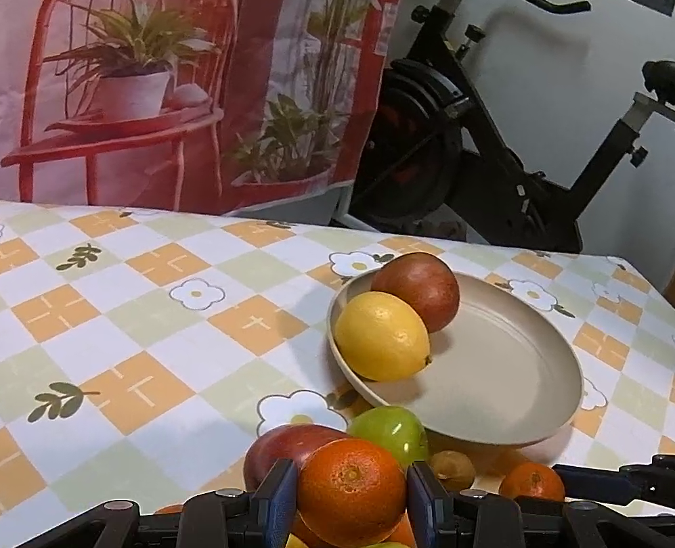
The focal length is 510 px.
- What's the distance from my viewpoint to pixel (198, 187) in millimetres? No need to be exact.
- 1034 millimetres
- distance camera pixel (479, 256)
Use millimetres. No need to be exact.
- 548 millimetres
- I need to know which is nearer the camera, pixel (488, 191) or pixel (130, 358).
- Pixel (130, 358)
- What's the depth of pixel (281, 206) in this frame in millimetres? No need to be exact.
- 1273 millimetres
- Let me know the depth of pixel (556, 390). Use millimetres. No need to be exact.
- 349 millimetres
